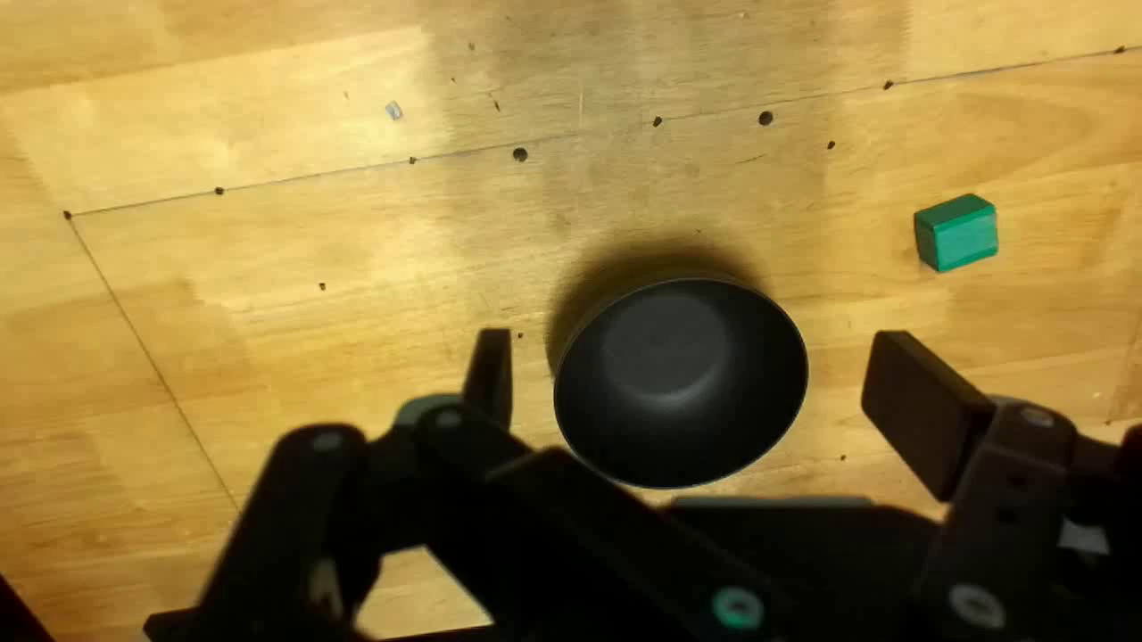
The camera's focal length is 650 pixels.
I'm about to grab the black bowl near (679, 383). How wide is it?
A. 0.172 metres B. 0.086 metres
A.
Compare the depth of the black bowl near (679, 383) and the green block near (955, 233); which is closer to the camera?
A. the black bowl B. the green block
B.
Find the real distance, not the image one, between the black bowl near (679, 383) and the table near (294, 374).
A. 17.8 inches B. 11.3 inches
B.
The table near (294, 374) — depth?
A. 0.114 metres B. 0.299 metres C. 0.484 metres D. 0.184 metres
C.
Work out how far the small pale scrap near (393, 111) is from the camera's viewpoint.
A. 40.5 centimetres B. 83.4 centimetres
A.
